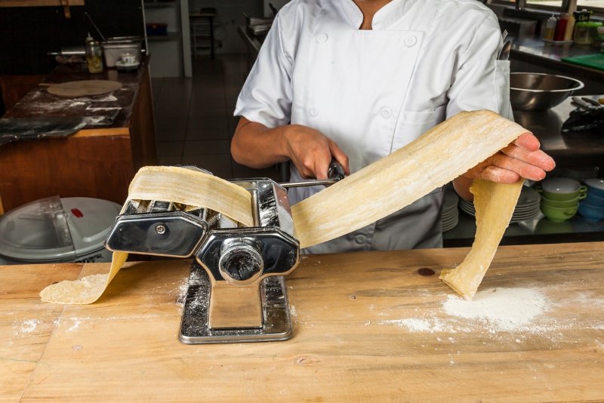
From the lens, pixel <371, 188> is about 128.4 centimeters away.
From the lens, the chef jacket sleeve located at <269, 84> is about 157.2 centimeters away.
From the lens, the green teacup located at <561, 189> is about 206.2 centimeters away.
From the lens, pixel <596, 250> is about 139.5 centimeters away.
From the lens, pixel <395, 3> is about 146.6 centimeters away.
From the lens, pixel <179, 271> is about 134.2 centimeters away.
